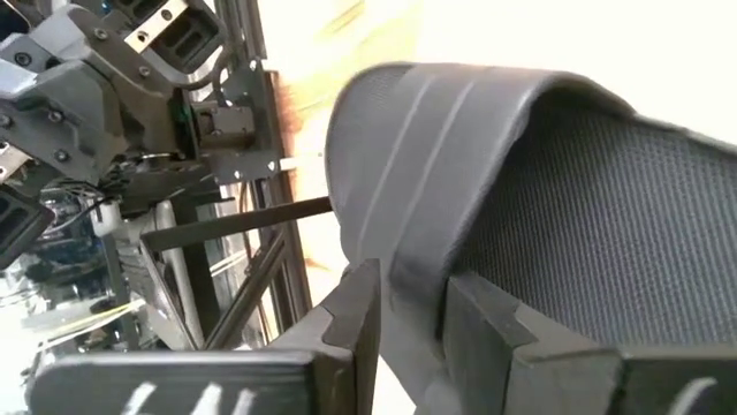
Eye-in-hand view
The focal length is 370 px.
please estimate depth for the spot at column 32, row 119
[A] 25.7 cm
[B] 18.0 cm
[B] 18.0 cm
How far away from the viewer does the spot at column 393, row 174 sit?
[A] 22.0 cm
[B] 76.3 cm
[C] 41.0 cm
[D] 11.8 cm
[D] 11.8 cm
For this image, determine the depth of the spot at column 682, row 78.
[A] 29.2 cm
[B] 15.5 cm
[B] 15.5 cm
For this image, determine the depth of the spot at column 274, row 233.
[A] 44.1 cm
[B] 86.1 cm
[A] 44.1 cm
does the spot at column 637, row 259 sit further than 7 cm away from the lens
[A] Yes
[B] No
[A] Yes
What's the distance from my viewpoint to the spot at column 146, row 91?
[A] 13.8 cm
[B] 44.0 cm
[C] 29.9 cm
[D] 20.4 cm
[D] 20.4 cm
How far is the spot at column 393, row 174 away from the spot at column 637, row 259?
[A] 7.9 cm
[B] 17.2 cm
[A] 7.9 cm
